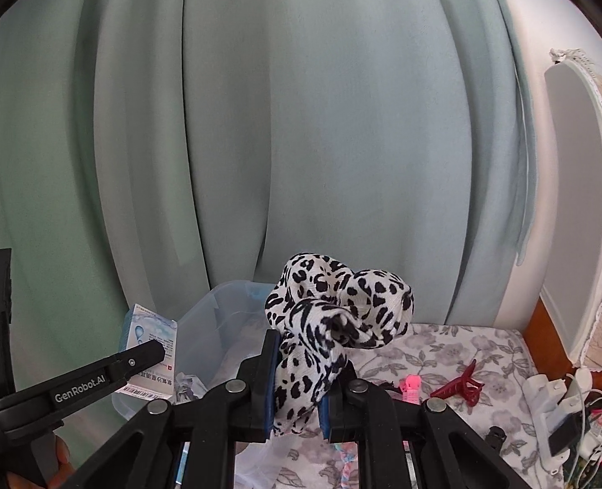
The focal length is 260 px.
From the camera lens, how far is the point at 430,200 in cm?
35.5

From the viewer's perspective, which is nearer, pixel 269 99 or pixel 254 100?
pixel 269 99

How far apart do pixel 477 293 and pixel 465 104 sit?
342 millimetres

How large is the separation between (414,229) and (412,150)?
0.128 m

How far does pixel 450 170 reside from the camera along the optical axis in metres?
0.323

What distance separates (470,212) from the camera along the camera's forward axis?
36.1 centimetres

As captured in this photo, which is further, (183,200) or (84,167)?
(183,200)

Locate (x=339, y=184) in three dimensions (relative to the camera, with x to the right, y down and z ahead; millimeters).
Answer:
(59, -93, 385)

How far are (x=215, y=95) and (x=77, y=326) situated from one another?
436 millimetres

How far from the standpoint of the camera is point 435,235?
376mm

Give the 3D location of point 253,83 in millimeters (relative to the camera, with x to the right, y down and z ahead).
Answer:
(-76, -273, 365)

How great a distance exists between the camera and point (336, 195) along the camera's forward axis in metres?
0.394

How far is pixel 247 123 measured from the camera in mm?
388

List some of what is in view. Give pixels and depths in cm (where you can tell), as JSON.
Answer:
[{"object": "pastel braided hair tie", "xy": [348, 471]}, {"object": "pink clip", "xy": [410, 385], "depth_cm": 31.1}, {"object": "pale green curtain", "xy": [289, 142], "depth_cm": 36.3}, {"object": "bin", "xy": [208, 321], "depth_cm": 39.9}, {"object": "black-and-white leopard-print scrunchie", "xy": [337, 304]}, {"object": "floral cloth", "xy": [447, 351], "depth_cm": 40.7}]

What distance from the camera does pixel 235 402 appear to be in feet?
0.217

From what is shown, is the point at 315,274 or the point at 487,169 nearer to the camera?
the point at 315,274

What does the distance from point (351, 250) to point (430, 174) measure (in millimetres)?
187

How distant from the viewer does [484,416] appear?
0.831 feet
